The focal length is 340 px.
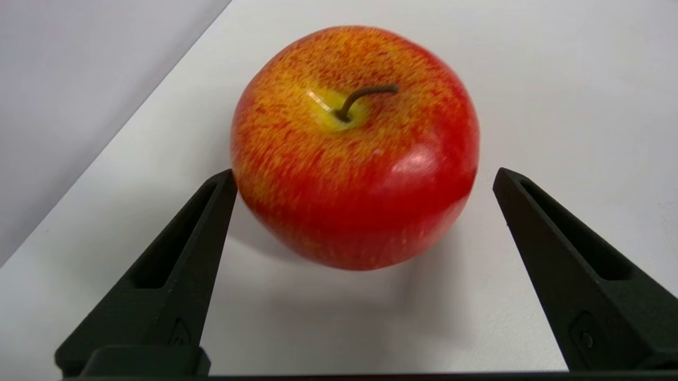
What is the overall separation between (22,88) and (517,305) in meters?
0.317

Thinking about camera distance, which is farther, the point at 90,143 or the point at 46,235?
the point at 90,143

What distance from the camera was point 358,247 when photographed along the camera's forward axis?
9.5 cm

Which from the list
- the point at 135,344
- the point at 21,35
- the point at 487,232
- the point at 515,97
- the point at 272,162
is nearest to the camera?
the point at 135,344

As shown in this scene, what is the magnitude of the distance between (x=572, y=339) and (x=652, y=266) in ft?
0.328

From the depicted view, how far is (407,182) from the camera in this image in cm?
8.8

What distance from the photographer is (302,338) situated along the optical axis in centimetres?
14.6

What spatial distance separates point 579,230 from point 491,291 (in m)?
0.066

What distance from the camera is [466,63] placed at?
0.193m

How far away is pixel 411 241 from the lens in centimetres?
9.7

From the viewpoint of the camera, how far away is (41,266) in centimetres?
16.8

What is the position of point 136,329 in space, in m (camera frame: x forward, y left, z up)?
(0.064, 0.039, -0.025)

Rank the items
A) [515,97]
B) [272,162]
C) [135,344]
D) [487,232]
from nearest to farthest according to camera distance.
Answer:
[135,344] < [272,162] < [487,232] < [515,97]

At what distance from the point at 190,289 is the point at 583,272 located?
0.297 feet

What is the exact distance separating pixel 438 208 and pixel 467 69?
13.1 cm

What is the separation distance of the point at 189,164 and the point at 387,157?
0.439 ft

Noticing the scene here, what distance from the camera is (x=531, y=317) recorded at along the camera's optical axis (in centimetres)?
14.1

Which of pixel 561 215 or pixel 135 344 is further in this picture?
pixel 561 215

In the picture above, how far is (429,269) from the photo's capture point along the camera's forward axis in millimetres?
152

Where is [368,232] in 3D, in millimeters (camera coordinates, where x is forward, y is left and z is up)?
(91, -6, -10)

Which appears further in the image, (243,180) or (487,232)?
(487,232)

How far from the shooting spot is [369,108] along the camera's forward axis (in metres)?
0.099

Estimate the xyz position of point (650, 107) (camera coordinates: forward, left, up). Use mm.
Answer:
(173, -156, 45)
